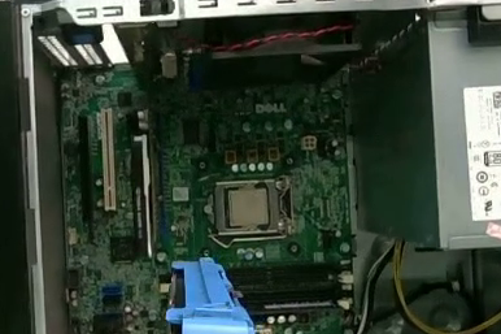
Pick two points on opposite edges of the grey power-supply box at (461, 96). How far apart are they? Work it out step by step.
True size ≈ 13.8 cm
Edges: (457, 11), (469, 248)
Apparent size = √((469 − 457)² + (248 − 11)²) = 237 px
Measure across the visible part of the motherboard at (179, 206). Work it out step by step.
True size ≈ 24.4 cm
Edges: (66, 211), (350, 200)
Apparent size = √((350 − 66)² + (211 − 200)²) = 284 px
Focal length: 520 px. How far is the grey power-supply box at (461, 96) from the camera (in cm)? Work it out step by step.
Distance = focal length × true size / apparent size = 520 × 13.8 / 237 = 30.3 cm
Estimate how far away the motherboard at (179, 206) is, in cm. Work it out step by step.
Distance = focal length × true size / apparent size = 520 × 24.4 / 284 = 44.7 cm
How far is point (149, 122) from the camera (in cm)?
37.6
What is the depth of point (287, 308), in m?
0.429
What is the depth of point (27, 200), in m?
0.292
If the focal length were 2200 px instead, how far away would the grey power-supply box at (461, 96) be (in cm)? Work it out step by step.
Distance = focal length × true size / apparent size = 2200 × 13.8 / 237 = 128.1 cm
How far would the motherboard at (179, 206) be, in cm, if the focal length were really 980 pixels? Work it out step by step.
Distance = focal length × true size / apparent size = 980 × 24.4 / 284 = 84.2 cm
